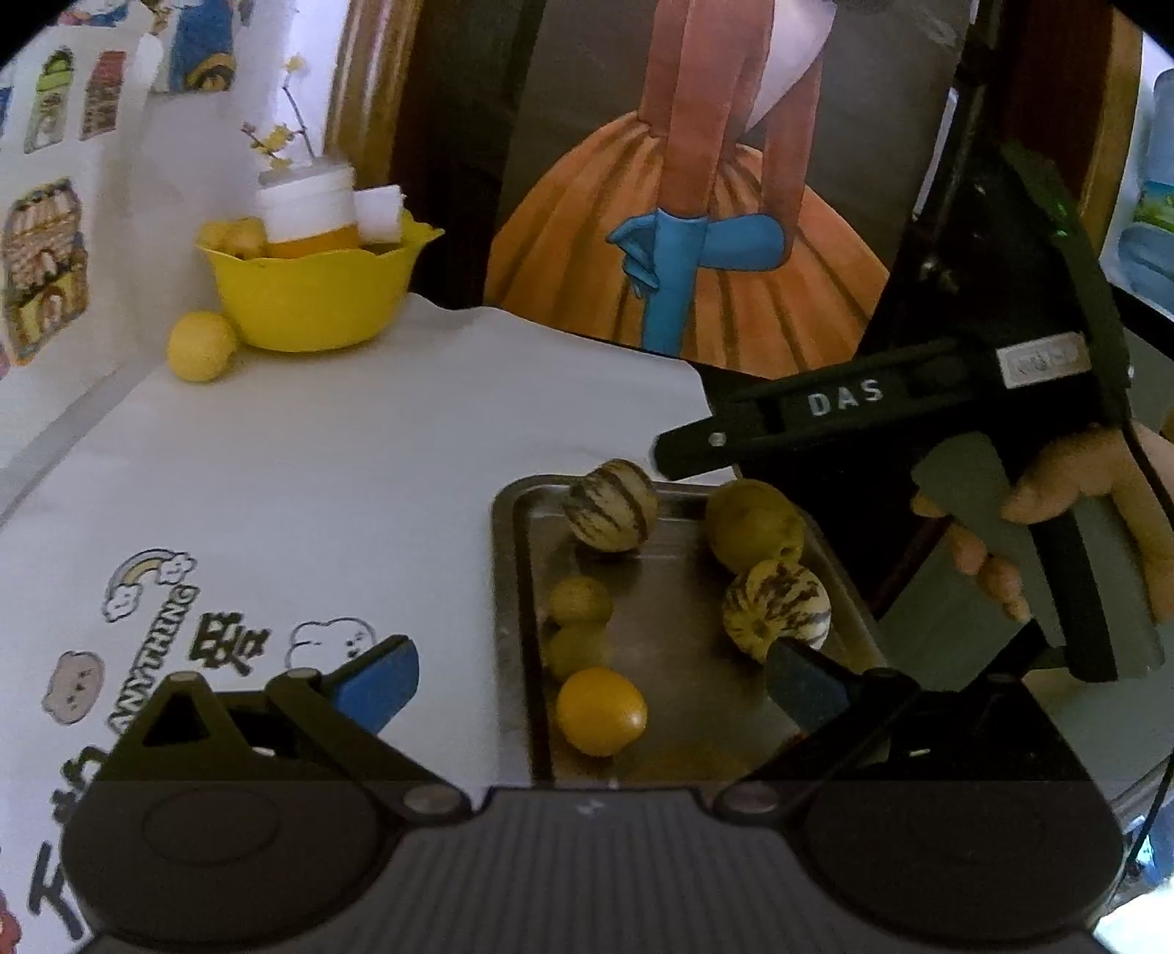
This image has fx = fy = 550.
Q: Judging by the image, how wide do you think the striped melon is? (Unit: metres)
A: 0.049 meters.
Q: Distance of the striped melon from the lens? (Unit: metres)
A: 0.270 meters.
